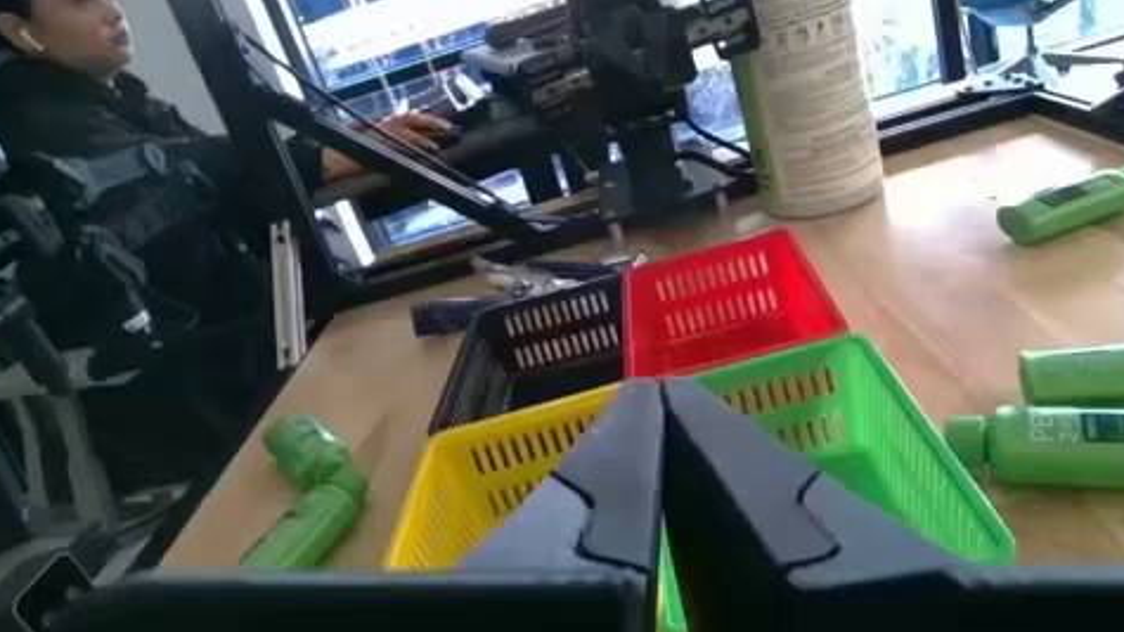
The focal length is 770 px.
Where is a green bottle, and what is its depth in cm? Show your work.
Position in the image: (1092, 448)
Edges: (1086, 487), (1088, 411)
Span in pixels = sqrt((1088 - 1086)^2 + (487 - 411)^2) = 76 px
Physical span ≈ 3.0 cm
Distance from the camera = focal length * physical span / span in pixels = 770 * 3.0 / 76 = 30.4 cm
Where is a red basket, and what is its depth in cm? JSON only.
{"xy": [730, 304], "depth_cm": 51.8}
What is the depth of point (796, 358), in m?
0.366
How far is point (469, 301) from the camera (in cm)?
66.1
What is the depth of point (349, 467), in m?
0.469
